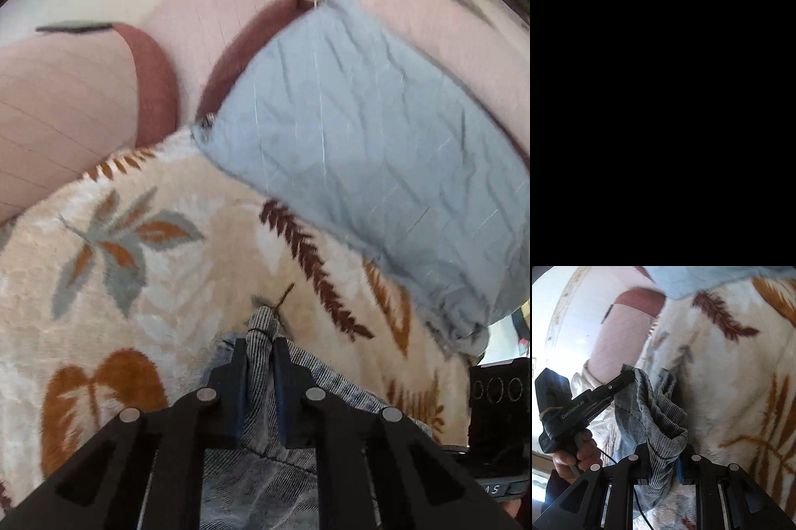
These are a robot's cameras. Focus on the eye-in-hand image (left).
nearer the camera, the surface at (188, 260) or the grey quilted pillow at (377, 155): the surface at (188, 260)
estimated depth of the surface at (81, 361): 14 cm
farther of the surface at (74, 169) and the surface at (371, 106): the surface at (371, 106)
